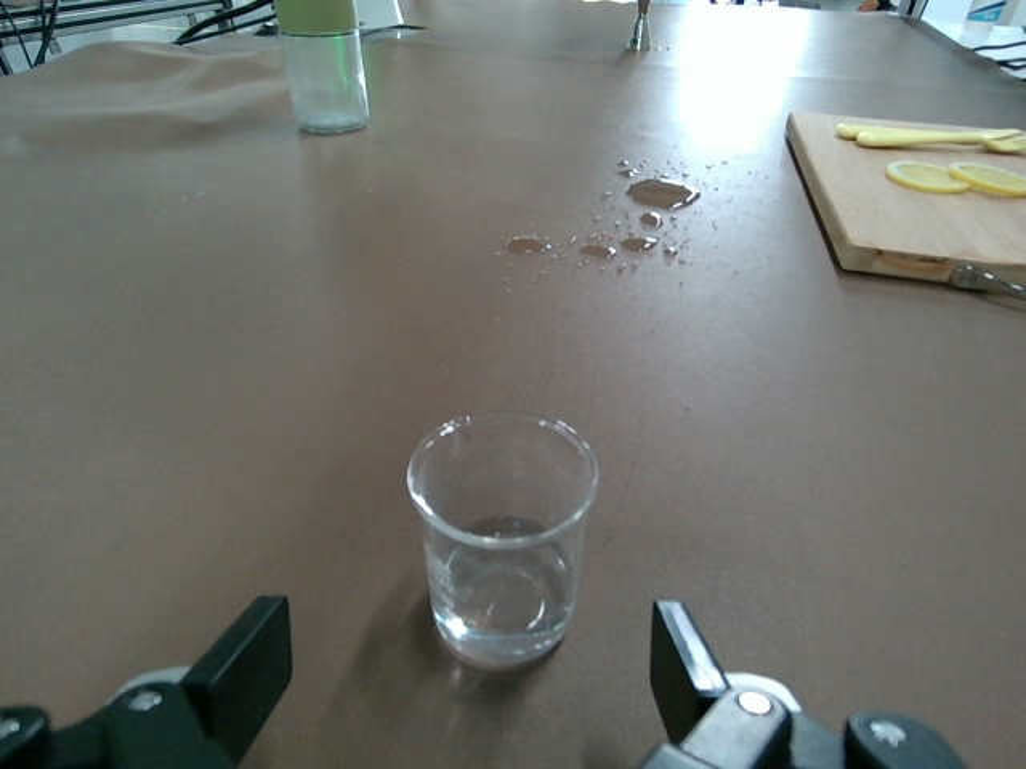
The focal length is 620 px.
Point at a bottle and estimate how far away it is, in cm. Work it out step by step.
Position in the image: (318, 28)
Edges: (288, 70), (362, 57)
Size in the image = sqrt((362 - 288)^2 + (70 - 57)^2) = 75 px
True size: about 6.9 cm
Depth = focal length * true size / size in the image = 620 * 6.9 / 75 = 57.0 cm
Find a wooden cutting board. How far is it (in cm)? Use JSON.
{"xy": [888, 228], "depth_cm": 39.2}
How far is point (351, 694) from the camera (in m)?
0.169
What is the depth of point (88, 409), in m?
0.262
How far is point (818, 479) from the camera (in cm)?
23.9
